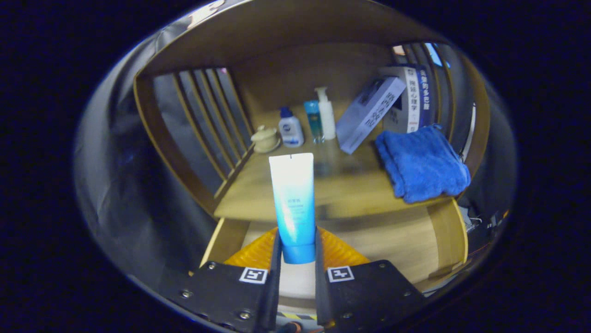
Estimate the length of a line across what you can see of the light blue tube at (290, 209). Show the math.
Physical size ≈ 3.2 cm
Edges: (275, 211), (314, 207)
Size in pixels = √((314 − 275)² + (211 − 207)²) = 39 px
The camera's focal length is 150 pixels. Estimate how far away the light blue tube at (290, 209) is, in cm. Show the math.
Distance from the camera = focal length × physical size ÷ size in pixels = 150 × 3.2 ÷ 39 = 12.3 cm
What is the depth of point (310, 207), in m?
0.121
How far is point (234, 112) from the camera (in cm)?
42.5
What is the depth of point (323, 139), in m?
0.445
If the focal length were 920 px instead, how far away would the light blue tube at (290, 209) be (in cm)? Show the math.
Distance from the camera = focal length × physical size ÷ size in pixels = 920 × 3.2 ÷ 39 = 75.5 cm
